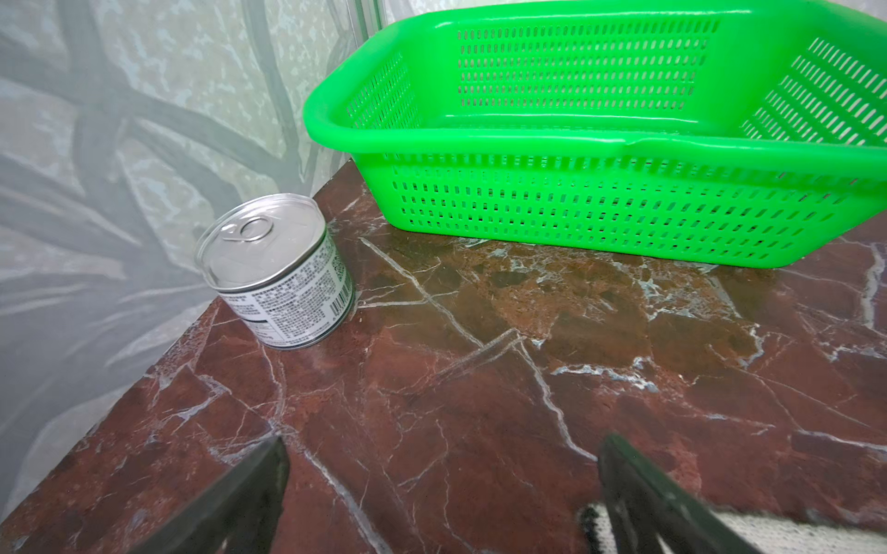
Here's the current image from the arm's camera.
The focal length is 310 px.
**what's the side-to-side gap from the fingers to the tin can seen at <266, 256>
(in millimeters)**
left by 98 millimeters

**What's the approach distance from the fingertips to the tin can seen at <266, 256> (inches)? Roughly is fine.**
4 inches

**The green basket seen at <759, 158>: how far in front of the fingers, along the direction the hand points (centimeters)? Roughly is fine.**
8 centimeters

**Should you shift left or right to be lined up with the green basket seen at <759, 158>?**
right

